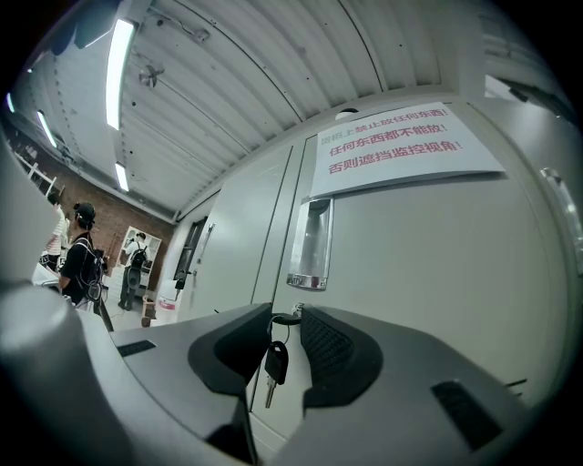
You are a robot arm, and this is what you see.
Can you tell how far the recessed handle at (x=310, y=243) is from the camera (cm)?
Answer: 12.6 cm
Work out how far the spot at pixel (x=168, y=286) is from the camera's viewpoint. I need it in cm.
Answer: 105.5 cm
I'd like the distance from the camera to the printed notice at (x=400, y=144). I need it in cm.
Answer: 10.3 cm
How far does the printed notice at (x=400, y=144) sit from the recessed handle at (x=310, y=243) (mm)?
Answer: 142 mm
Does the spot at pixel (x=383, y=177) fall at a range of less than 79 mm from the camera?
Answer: nope
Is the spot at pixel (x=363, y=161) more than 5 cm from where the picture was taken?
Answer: yep
